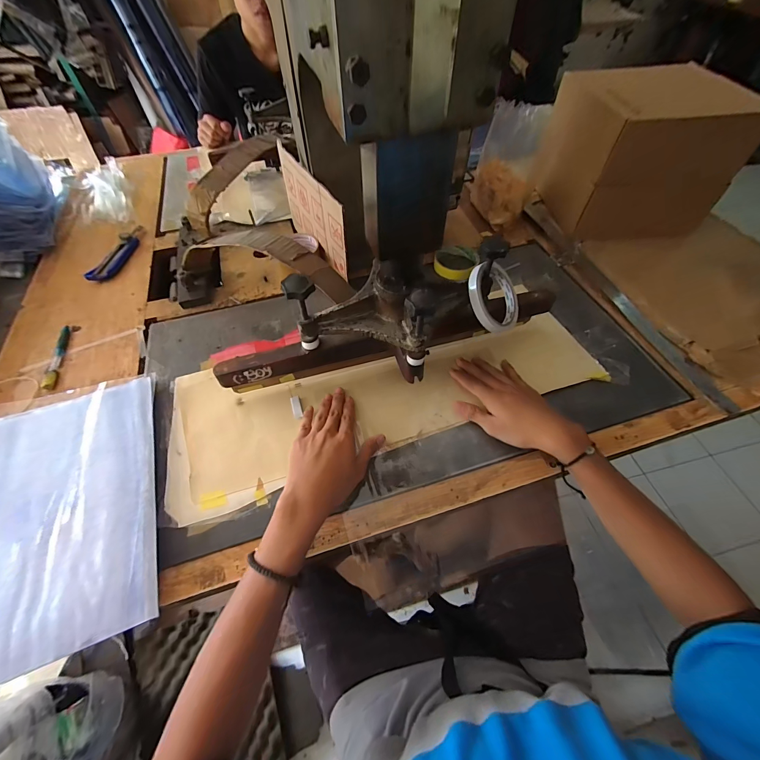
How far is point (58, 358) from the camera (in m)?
0.532
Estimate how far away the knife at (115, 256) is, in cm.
69.4
